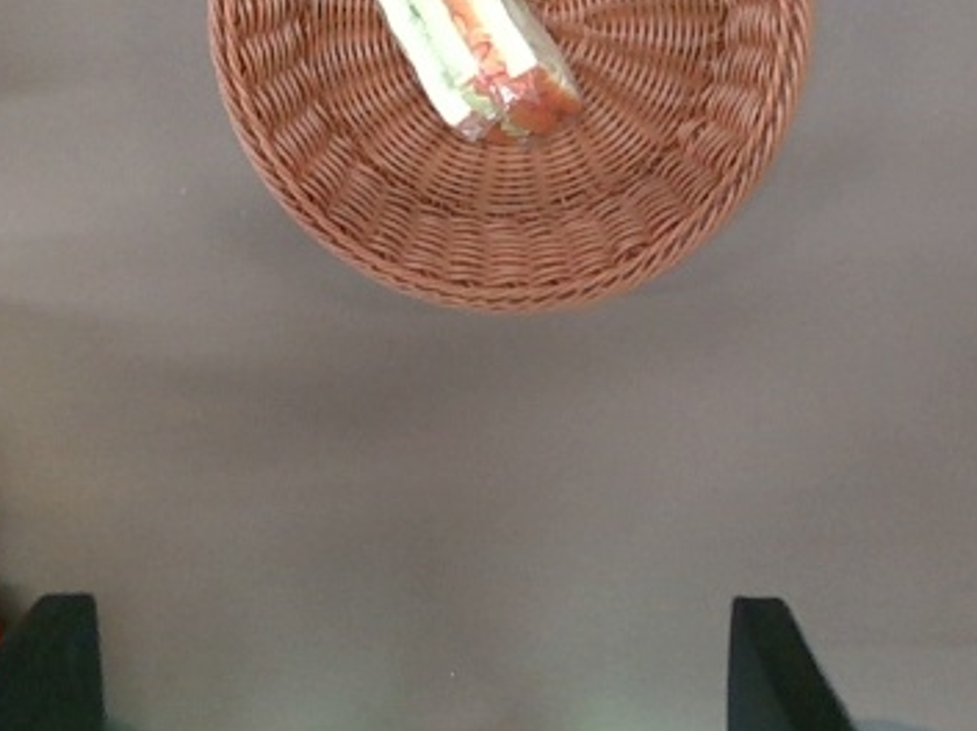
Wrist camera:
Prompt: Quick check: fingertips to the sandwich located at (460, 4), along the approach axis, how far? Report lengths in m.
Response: Around 0.337 meters

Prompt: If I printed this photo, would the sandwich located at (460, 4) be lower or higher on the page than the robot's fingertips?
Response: Higher

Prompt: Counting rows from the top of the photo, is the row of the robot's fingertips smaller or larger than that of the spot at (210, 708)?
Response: Smaller

